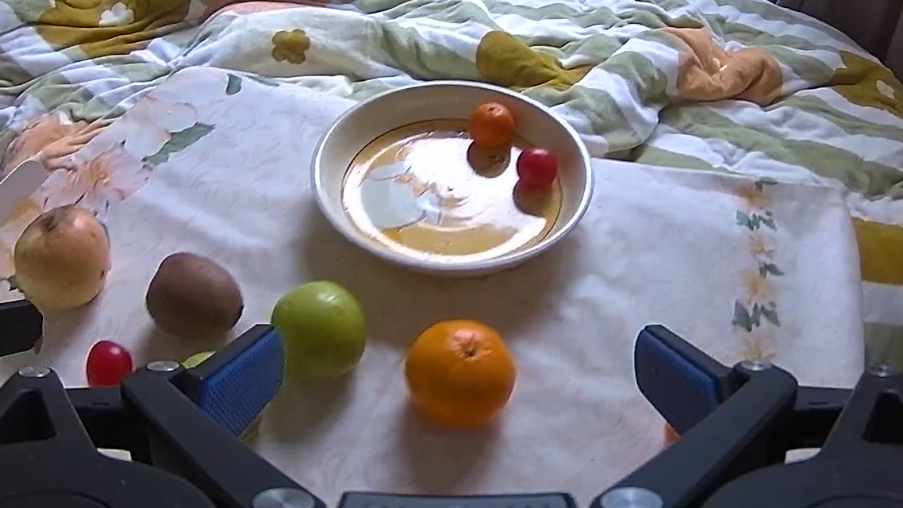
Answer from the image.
I'd like to know the width of the small orange at (457, 368). Give it in centimeters. Reply in plain English.

Roughly 5.6 cm.

Next, the distance between the small orange at (457, 368) and the green apple at (320, 325). Give it in centimeters. Reply in plain English.

About 7.4 cm apart.

Which one is more in the foreground, the green apple at (320, 325) or the bowl? Reply in plain English.

The green apple sits closer.

At what distance from the camera does the kiwi appear, in centimeters? Reply in plain English.

Maybe 31.5 cm.

